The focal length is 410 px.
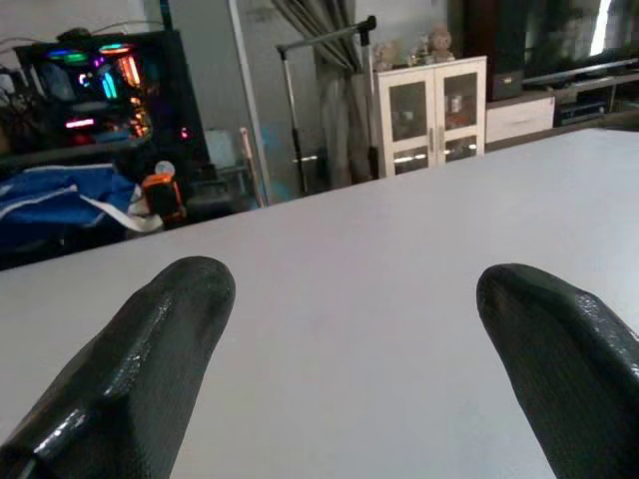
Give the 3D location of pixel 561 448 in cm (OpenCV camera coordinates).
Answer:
(4.4, 3.8, 7.3)

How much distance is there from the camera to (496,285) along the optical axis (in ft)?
0.307

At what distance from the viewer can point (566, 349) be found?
0.069m

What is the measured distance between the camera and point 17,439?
5.2 centimetres

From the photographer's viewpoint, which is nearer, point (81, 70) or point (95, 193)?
point (95, 193)

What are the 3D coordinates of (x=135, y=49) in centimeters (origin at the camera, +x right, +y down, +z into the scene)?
(-48.5, -49.0, 104.6)

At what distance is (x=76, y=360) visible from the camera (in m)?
0.062

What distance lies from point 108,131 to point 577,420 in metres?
1.241

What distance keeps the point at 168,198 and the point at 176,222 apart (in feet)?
0.172

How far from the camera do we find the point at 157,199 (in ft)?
2.600

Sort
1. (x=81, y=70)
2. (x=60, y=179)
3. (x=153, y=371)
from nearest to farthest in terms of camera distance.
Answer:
(x=153, y=371) → (x=60, y=179) → (x=81, y=70)

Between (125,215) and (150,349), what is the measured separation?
778 mm

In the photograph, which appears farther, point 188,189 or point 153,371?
point 188,189

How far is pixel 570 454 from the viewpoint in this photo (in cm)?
7.1

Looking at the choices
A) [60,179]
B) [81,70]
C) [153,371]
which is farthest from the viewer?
[81,70]

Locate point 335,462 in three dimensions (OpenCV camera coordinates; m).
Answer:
(0.008, 0.136, 0.244)

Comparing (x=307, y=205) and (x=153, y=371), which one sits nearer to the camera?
(x=153, y=371)

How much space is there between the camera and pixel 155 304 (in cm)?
7.2

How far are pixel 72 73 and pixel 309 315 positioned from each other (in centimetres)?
101.4

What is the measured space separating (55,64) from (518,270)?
1.243m

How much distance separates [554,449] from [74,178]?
866 mm

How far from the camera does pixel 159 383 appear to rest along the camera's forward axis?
67 mm

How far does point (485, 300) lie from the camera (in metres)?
0.101
